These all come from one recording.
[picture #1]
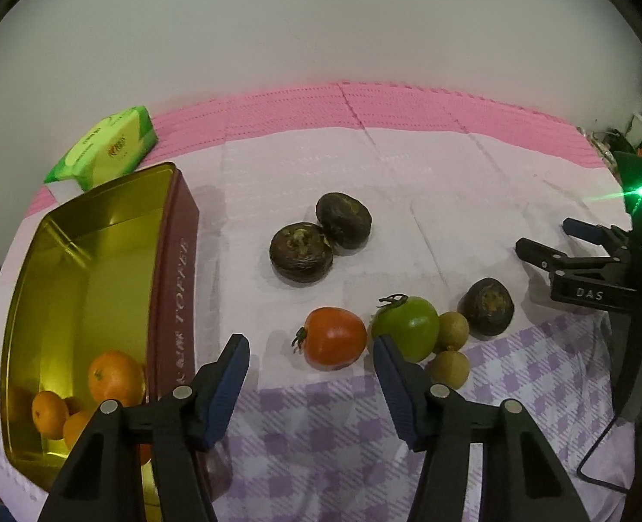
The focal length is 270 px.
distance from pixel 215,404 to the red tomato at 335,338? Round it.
0.07 m
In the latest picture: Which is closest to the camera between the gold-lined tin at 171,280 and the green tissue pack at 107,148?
The gold-lined tin
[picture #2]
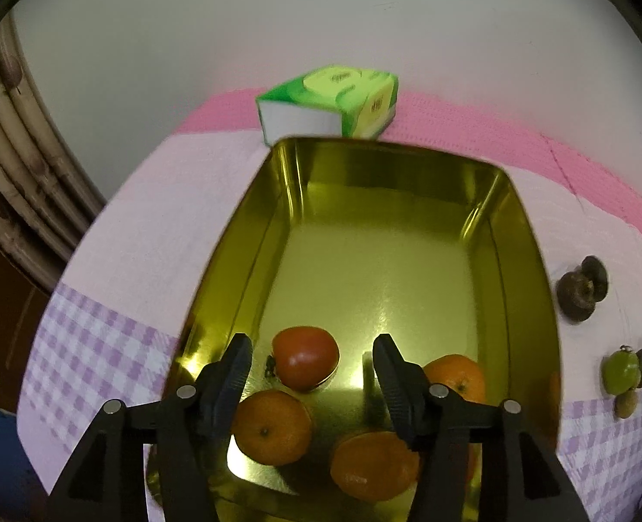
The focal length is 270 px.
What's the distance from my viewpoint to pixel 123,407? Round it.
0.06 m
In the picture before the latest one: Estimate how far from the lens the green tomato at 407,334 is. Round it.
0.12 m
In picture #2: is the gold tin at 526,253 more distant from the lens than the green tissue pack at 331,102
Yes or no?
No
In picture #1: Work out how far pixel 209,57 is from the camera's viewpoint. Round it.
0.28 m
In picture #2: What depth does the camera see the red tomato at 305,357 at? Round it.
0.12 m
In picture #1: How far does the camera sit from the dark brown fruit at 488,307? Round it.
0.14 m
